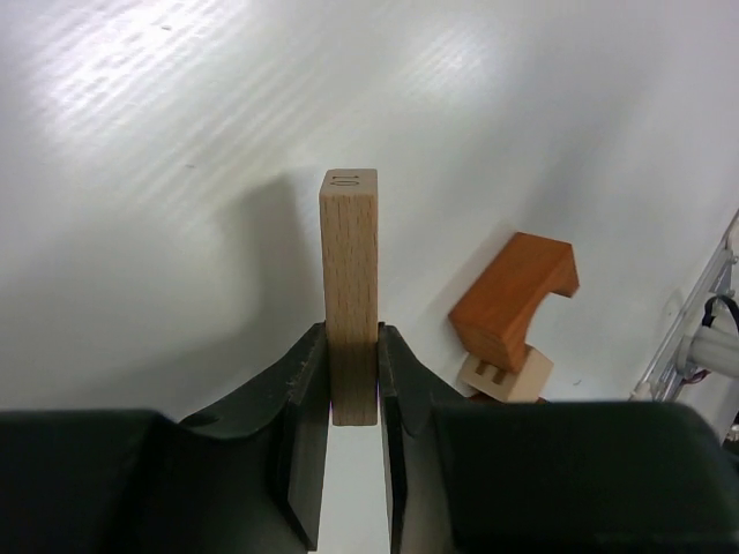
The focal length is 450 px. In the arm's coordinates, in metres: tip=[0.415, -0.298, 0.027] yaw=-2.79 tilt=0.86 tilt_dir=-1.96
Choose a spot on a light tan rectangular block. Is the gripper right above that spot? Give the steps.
Light tan rectangular block: pixel (504, 386)
Where the gripper would land: (327, 320)
Error right in the picture ~ 0.085 m
Error up in the picture ~ -0.048 m
Picture right, in the arm's axes = (cos(yaw), sin(yaw)) = (cos(-2.79), sin(-2.79)) = (-0.939, -0.344)
Picture up, in the arm's axes = (-sin(yaw), cos(yaw)) = (0.344, -0.939)
Move = error right * picture right + error up * picture up = 0.085 * (-0.939, -0.344) + (-0.048) * (0.344, -0.939) = (-0.096, 0.016) m
Target = tip + move = (0.415, -0.298) + (-0.096, 0.016) = (0.319, -0.282) m
Distance to move = sqrt((-0.096)**2 + 0.016**2) = 0.097 m
Lined up (within 0.02 m)? 0.097 >= 0.02, so no
